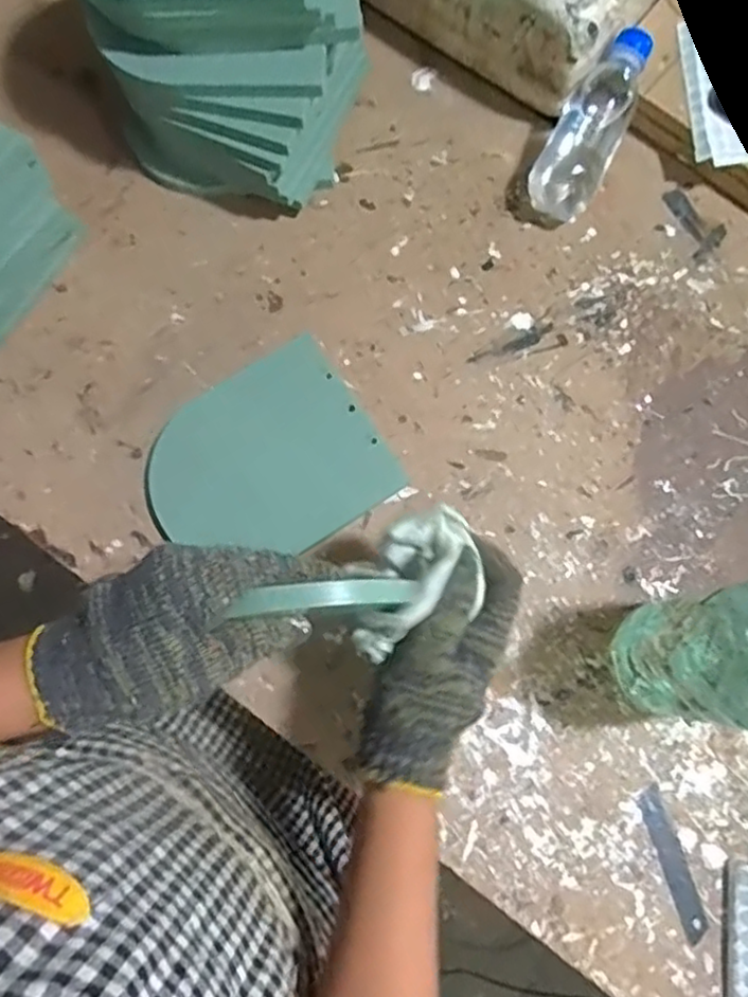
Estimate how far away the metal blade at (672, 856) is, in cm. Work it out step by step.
Endpoints: (646, 788), (701, 939)
True span ≈ 11.0 cm
Span in pixels = sqrt((701 - 646)^2 + (939 - 788)^2) = 161 px
Focal length ≈ 700 px
Distance from the camera = focal length * true span / span in pixels = 700 * 11.0 / 161 = 47.8 cm
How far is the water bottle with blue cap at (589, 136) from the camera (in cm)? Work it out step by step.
Endpoints: (643, 28), (544, 217)
True span ≈ 16.9 cm
Span in pixels = sqrt((643 - 544)^2 + (217 - 28)^2) = 213 px
Distance from the camera = focal length * true span / span in pixels = 700 * 16.9 / 213 = 55.5 cm
